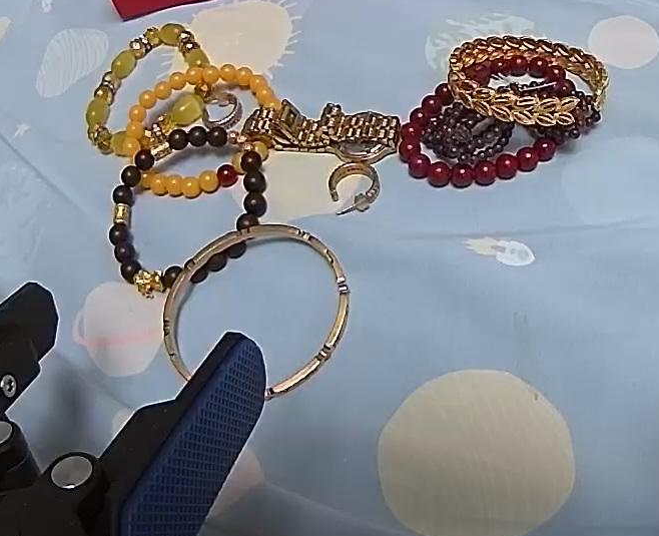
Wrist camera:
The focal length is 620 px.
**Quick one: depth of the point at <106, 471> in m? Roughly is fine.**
Close to 0.08 m.

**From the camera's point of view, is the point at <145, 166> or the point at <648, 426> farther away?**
Farther: the point at <145, 166>

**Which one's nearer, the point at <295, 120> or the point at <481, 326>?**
The point at <481, 326> is the nearer one.

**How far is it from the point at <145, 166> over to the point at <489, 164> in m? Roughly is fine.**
Just about 0.13 m.

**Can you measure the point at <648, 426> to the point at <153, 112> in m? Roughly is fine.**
roughly 0.22 m

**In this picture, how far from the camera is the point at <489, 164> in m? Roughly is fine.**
Somewhere near 0.20 m.

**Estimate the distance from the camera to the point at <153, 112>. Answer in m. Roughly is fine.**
0.26 m.

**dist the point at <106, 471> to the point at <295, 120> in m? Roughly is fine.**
It comes to 0.17 m.

